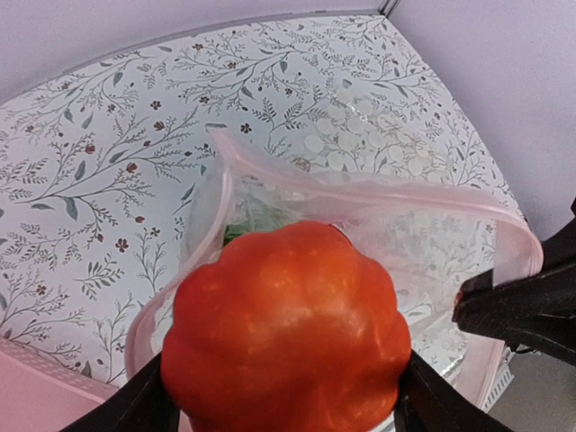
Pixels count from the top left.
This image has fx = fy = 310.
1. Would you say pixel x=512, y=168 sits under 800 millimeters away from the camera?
Yes
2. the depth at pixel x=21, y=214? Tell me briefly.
The camera is 310 millimeters from pixel x=21, y=214.
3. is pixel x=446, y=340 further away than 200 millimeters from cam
Yes
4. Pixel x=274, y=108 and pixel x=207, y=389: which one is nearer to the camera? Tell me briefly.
That's pixel x=207, y=389.
